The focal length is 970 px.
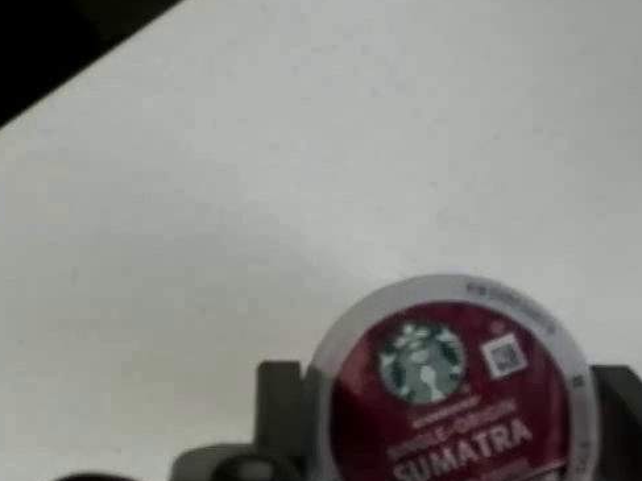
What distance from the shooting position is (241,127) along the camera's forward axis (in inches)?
8.57

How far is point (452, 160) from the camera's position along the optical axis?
0.22 meters

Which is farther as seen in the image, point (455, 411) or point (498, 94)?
point (498, 94)

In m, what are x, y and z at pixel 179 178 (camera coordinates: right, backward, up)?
(-0.032, -0.216, 0.014)

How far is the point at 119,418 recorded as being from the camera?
21.1 centimetres

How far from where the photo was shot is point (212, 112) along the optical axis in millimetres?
218

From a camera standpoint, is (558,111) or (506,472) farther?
(558,111)

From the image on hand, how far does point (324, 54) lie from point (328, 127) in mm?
16

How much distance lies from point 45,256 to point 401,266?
7.9cm

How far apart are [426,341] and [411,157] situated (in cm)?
7.1

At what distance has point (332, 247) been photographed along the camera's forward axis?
216mm

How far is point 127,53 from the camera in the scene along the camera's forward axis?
0.22 meters

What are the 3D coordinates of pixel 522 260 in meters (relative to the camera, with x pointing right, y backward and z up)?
(0.044, -0.217, -0.005)

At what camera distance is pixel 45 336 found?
21.2 cm

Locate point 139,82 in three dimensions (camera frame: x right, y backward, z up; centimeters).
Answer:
(-4.1, -21.8, 3.5)

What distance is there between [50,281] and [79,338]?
1.4 cm

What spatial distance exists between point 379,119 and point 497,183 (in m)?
0.03

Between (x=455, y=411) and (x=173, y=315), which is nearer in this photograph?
(x=455, y=411)

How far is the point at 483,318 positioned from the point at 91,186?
0.10 metres

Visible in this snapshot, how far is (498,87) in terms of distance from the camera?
0.722 ft

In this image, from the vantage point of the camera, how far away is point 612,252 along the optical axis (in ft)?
0.71
